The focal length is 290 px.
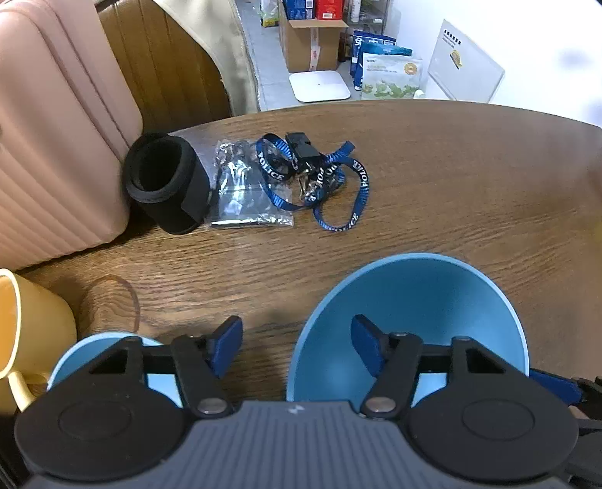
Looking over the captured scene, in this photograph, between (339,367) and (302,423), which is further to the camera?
(339,367)

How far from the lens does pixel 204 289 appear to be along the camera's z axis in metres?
0.228

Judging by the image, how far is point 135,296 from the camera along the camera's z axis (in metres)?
0.224

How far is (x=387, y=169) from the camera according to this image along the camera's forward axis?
0.280 m

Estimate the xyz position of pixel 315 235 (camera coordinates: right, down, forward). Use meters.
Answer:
(0.013, -0.008, 0.249)

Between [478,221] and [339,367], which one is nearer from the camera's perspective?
[339,367]

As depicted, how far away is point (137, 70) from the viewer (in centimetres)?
31.6

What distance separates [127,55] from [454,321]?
1.633ft

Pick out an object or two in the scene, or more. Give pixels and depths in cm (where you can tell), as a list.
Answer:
- pink suitcase (48, 120)
- large blue bowl (421, 302): 18.4 cm
- smaller blue dish (103, 345)
- plastic bag (240, 190): 25.5 cm
- wooden table (452, 178): 27.8 cm
- black sleeve (163, 182)

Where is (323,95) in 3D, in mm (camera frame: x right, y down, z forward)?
(126, -821, 1435)

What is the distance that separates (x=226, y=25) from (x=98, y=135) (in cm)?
26.6

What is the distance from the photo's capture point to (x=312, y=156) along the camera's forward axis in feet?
0.827

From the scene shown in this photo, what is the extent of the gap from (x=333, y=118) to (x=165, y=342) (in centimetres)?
28.9

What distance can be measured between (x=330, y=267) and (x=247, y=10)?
3.118 m

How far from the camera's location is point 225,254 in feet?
0.791

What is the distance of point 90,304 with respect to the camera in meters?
0.218

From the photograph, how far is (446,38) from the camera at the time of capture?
93.4 cm

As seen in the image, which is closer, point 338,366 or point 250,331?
point 338,366
